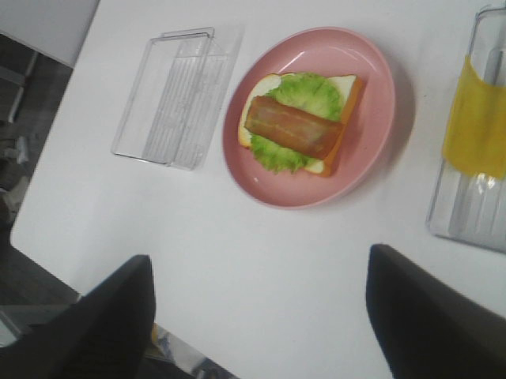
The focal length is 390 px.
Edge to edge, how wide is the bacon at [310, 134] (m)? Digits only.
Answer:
0.043
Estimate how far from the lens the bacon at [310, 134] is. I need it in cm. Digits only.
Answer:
41.2
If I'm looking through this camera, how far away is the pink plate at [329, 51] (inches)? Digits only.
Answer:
17.9
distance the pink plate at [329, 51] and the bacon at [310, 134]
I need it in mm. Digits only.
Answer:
111
